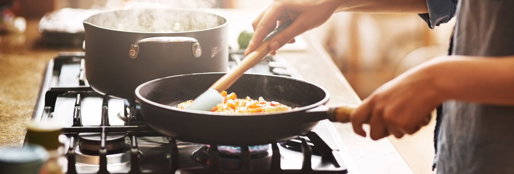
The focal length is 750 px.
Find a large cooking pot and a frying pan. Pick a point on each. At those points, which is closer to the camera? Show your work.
Large cooking pot: pixel (151, 46), depth ~ 125.5 cm
Frying pan: pixel (235, 123), depth ~ 105.2 cm
Depths: 105.2 < 125.5
Closer: frying pan
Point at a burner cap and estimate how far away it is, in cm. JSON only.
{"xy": [238, 149], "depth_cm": 114.5}
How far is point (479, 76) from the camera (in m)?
0.934
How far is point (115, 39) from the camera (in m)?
1.259
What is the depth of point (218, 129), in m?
1.056
